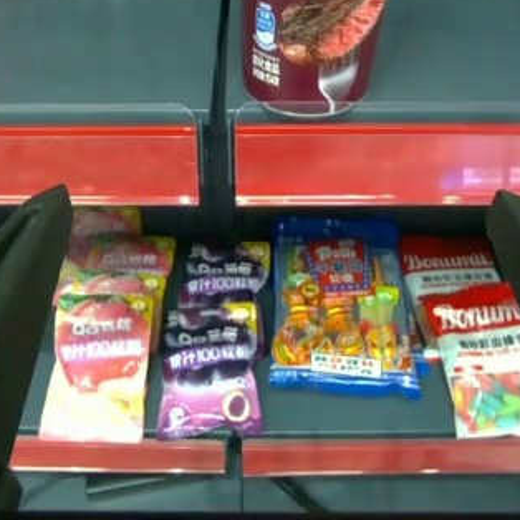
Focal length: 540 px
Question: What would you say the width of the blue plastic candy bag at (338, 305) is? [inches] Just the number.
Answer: 5.7

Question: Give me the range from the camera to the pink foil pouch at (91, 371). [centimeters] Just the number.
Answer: 57.2

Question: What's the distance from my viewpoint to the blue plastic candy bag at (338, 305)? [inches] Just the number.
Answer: 24.3

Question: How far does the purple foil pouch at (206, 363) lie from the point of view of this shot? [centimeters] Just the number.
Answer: 58.5

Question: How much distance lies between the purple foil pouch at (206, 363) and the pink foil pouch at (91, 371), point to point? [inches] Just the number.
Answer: 4.8

